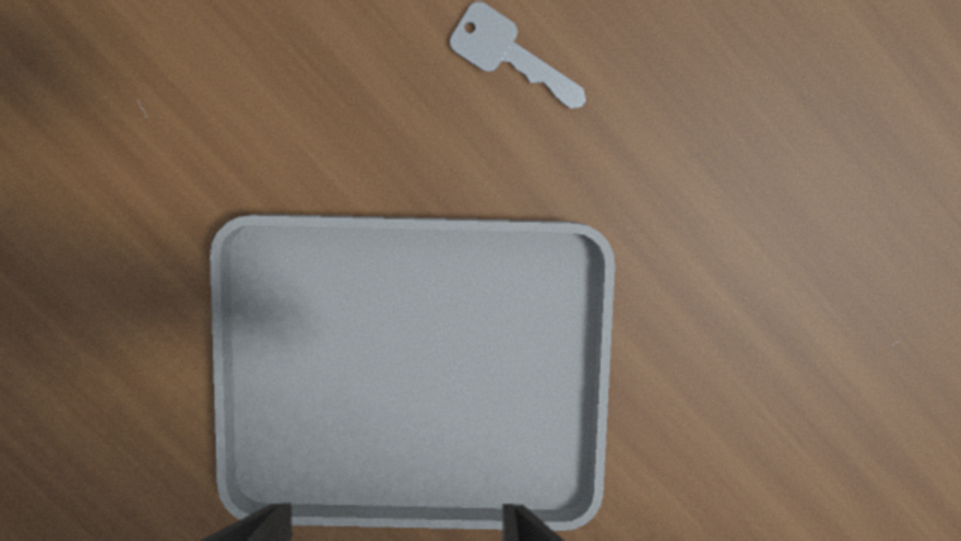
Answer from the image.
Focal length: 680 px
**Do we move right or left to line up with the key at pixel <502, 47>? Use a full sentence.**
To center on the key at pixel <502, 47>, the arm must translate right.

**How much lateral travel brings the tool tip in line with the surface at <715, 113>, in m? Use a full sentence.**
Measured left/right from the fingertips, the surface at <715, 113> sits 0.098 m right.

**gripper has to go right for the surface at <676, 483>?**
yes

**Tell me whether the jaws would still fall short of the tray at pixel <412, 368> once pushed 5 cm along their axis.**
yes

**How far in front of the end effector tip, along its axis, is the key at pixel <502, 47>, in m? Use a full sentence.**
Along where the gripper points, the separation between its tips and the key at pixel <502, 47> is 0.119 m.

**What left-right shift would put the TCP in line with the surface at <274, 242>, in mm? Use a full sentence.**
The left-right offset of the surface at <274, 242> with respect to the end effector is 59 mm left.

